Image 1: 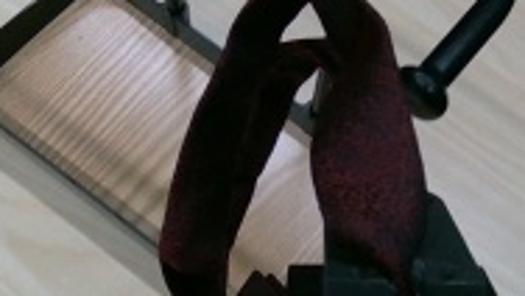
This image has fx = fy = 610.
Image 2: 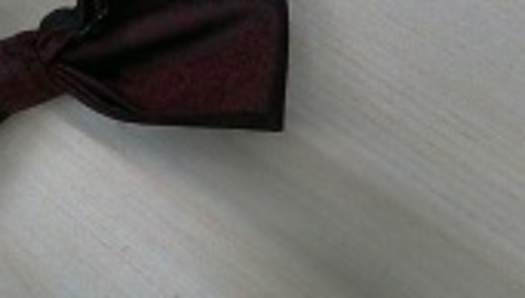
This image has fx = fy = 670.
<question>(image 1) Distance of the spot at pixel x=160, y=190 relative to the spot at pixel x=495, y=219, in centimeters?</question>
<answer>My estimate is 17.9 cm.</answer>
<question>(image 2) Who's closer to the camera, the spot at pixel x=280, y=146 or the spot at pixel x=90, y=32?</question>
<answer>The spot at pixel x=90, y=32 is nearer.</answer>
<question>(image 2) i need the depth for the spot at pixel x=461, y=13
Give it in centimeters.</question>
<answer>That's 16.0 cm.</answer>
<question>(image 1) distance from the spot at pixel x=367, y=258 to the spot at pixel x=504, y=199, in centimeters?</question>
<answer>About 26.9 cm, straight-line.</answer>
